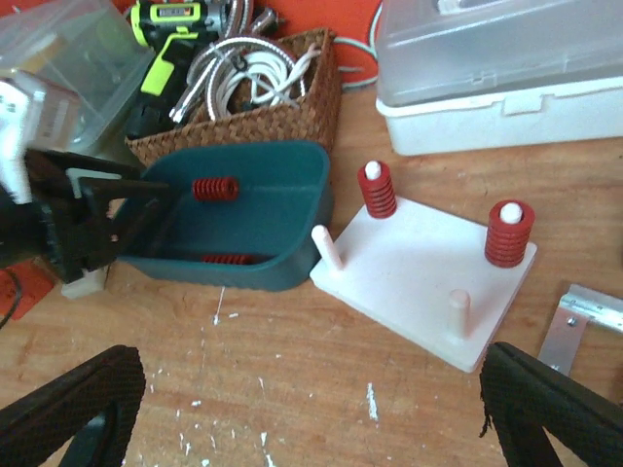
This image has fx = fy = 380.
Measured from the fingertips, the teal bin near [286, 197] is 0.363 meters away.
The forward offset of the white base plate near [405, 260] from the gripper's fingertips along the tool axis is 0.222 meters.
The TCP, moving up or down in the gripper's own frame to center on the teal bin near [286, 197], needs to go 0.093 meters down.
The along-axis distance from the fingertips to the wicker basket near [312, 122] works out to 0.365 meters.
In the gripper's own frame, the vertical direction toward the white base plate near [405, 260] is down.
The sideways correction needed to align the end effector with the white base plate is 0.082 meters to the right.
